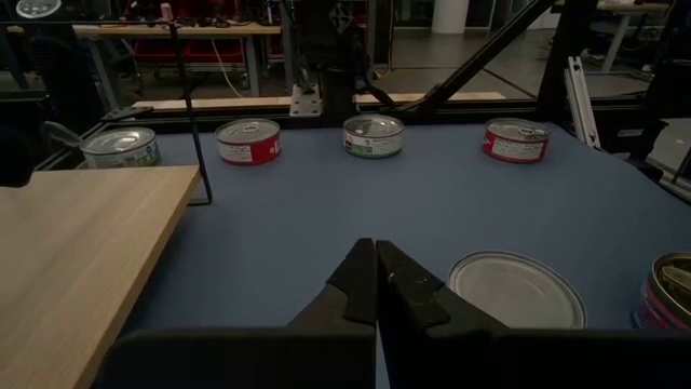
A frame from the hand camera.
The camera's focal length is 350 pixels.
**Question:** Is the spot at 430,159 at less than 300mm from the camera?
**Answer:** no

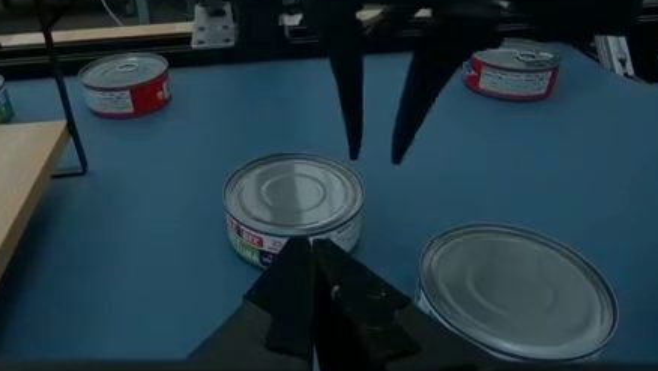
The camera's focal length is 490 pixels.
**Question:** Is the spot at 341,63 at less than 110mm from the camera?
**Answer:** no

